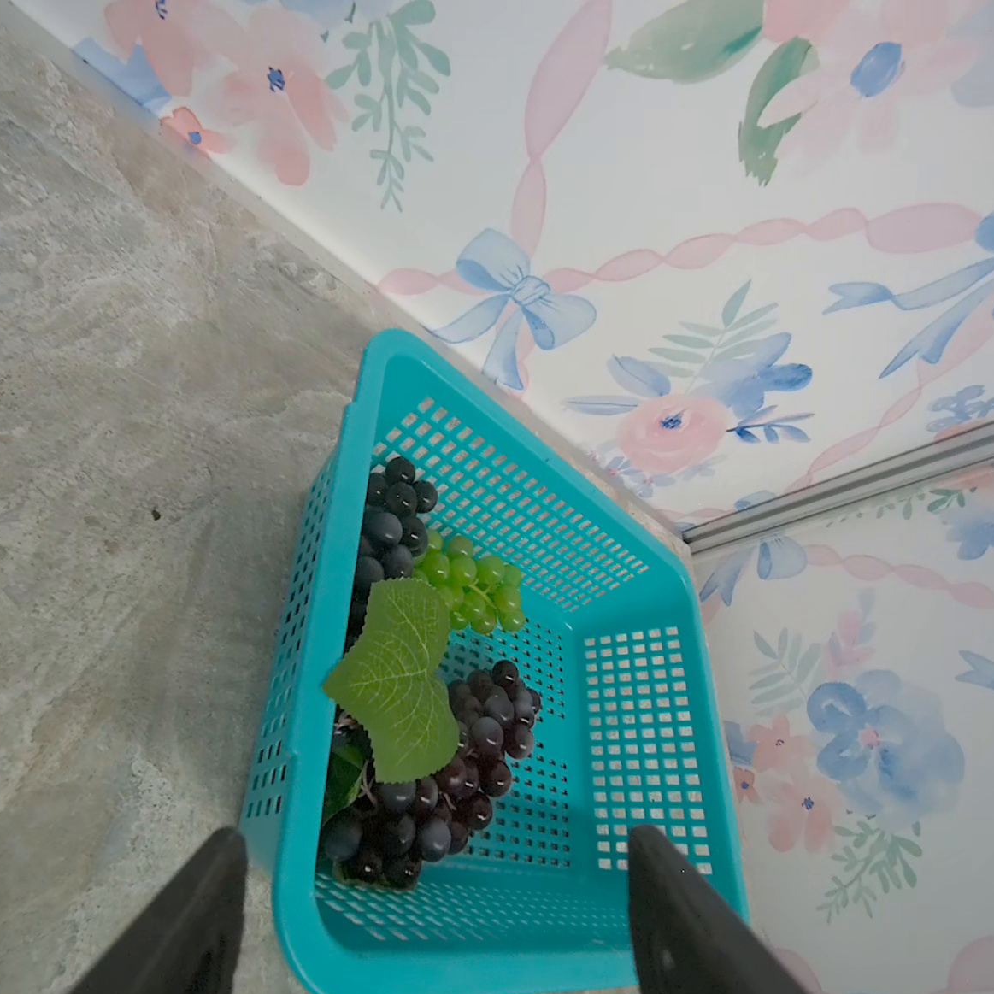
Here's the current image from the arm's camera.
Does the end effector need a leftward or rightward shift to align with the teal basket at x=626, y=610?
Options: right | left
right
How far is it, along the gripper's heading, from the fingertips to the teal basket at x=626, y=610?
Options: 168 millimetres | 338 millimetres
338 millimetres
